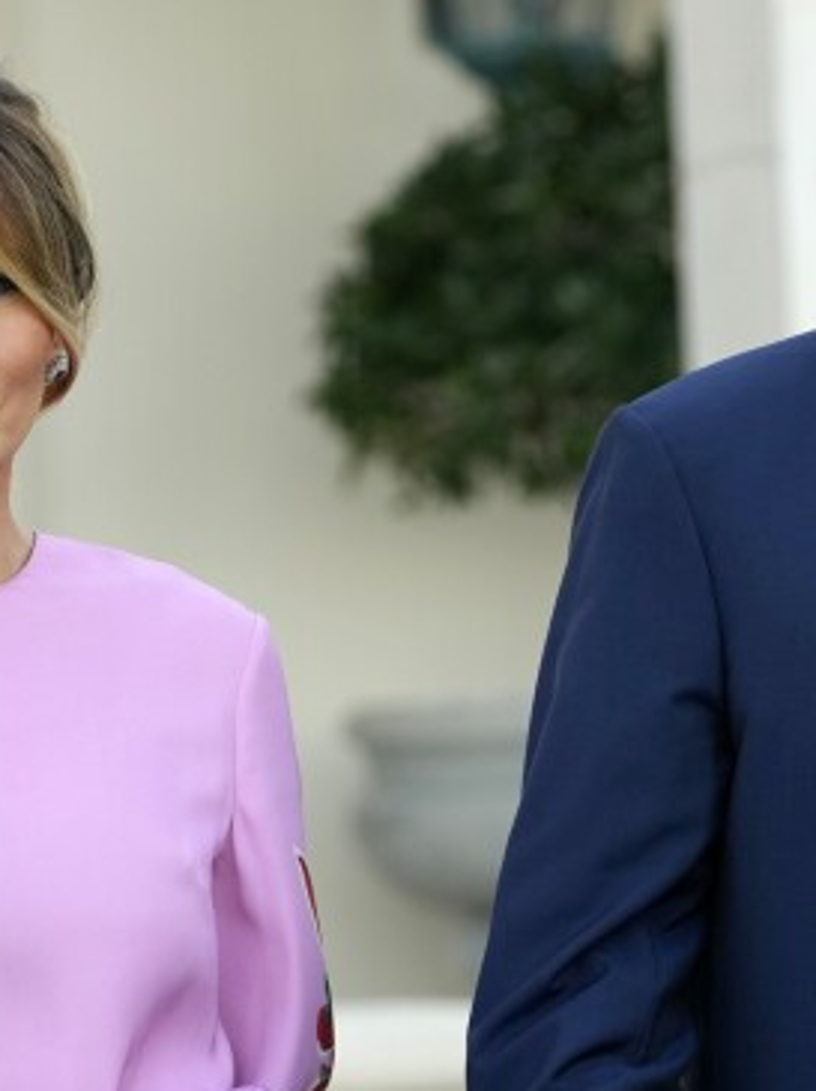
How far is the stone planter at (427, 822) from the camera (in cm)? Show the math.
Edge pixels: (478, 700), (480, 918)
Actual size ≈ 34.5 cm
Size in the image = √((480 - 478)² + (918 - 700)²) = 218 px
Focal length ≈ 8730 px
Distance = focal length × actual size / size in the image = 8730 × 34.5 / 218 = 1381.6 cm
